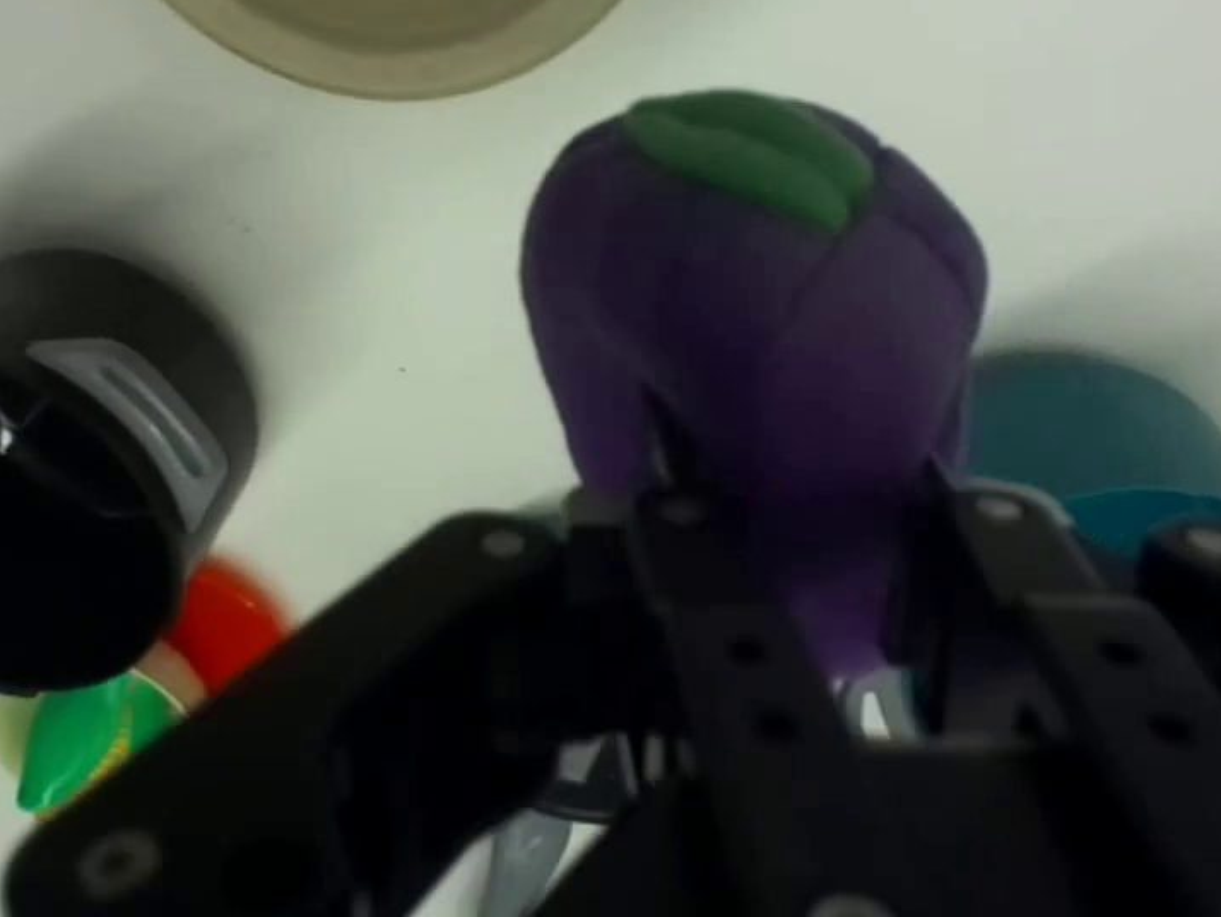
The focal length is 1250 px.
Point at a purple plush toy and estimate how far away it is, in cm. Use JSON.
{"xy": [749, 272], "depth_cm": 14.3}
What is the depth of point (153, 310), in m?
0.371
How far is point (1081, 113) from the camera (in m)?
0.347
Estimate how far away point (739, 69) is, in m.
0.352
